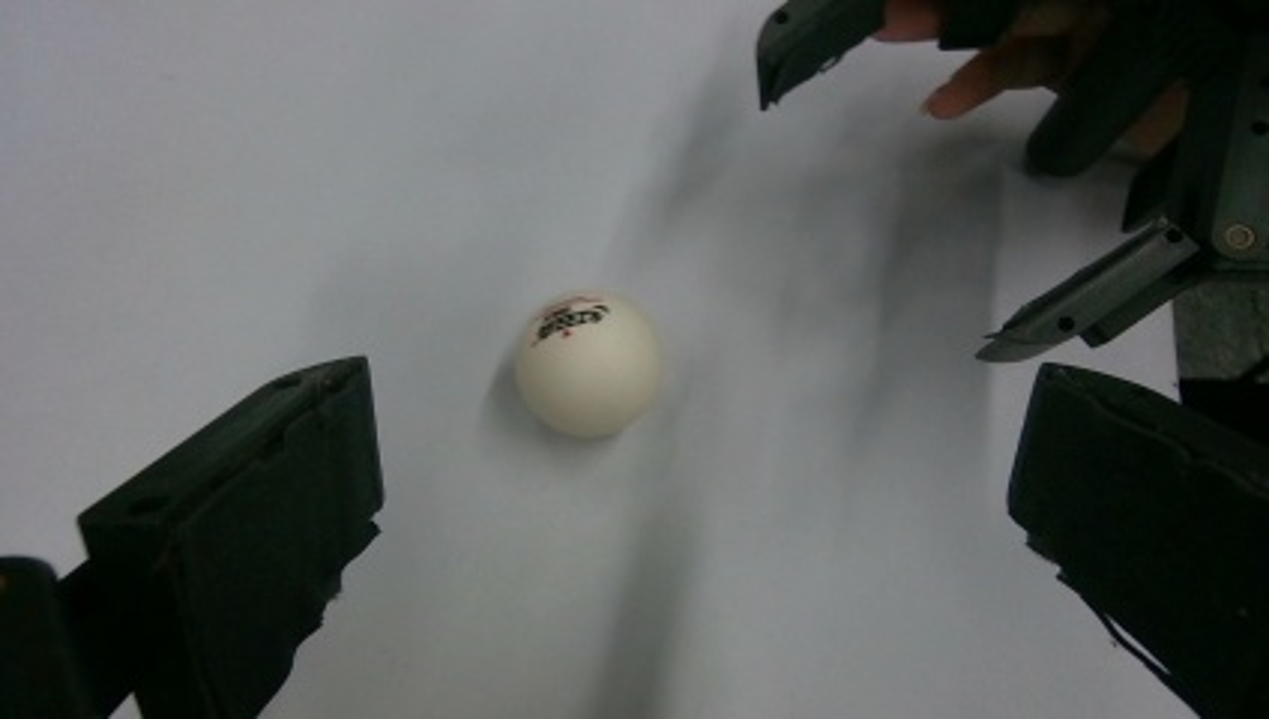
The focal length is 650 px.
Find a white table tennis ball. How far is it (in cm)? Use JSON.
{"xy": [588, 355], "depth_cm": 16.2}
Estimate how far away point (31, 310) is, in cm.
19.3
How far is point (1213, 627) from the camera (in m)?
0.063
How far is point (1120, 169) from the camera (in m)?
0.251
